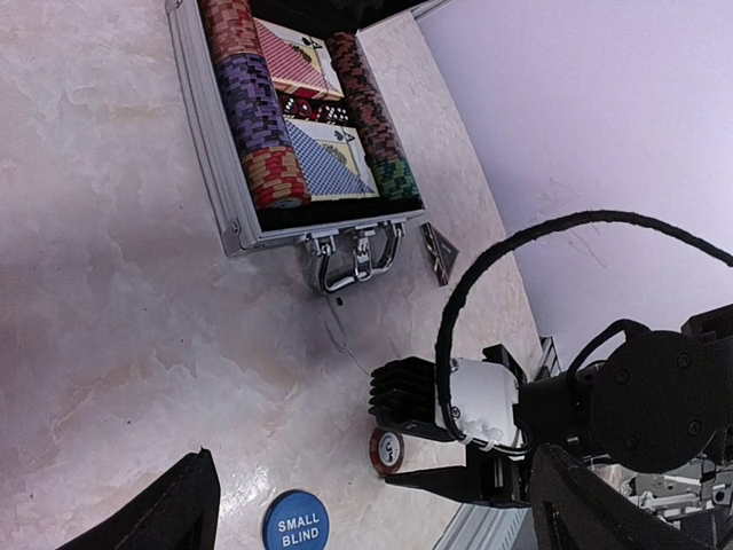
| viewer distance to the spot at <470, 61> | 0.712 m. |
| nearest to cam (the spot at <171, 312>|the spot at <300, 72>) | The spot at <171, 312>. |
| greater camera distance (the spot at <269, 198>, the spot at <636, 85>) | The spot at <636, 85>. |
| depth at the spot at <337, 432> | 0.254 m. |
| depth of the spot at <167, 96> | 0.216 m. |
| distance between the spot at <337, 432> and the spot at <167, 96> | 0.244 m. |
